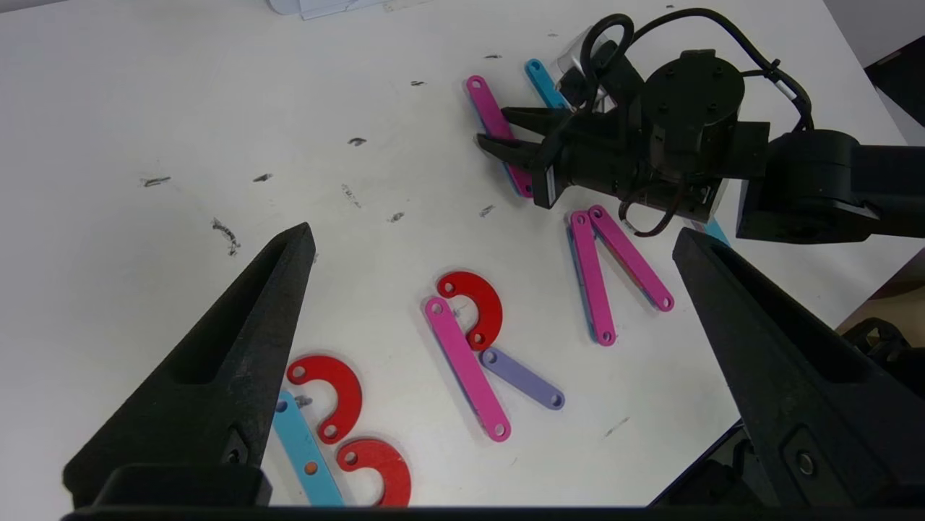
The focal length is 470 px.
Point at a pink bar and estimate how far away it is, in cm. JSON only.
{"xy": [438, 312], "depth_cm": 39.5}
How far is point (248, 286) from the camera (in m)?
0.101
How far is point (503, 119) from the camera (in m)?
0.447
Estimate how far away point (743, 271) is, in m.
0.106
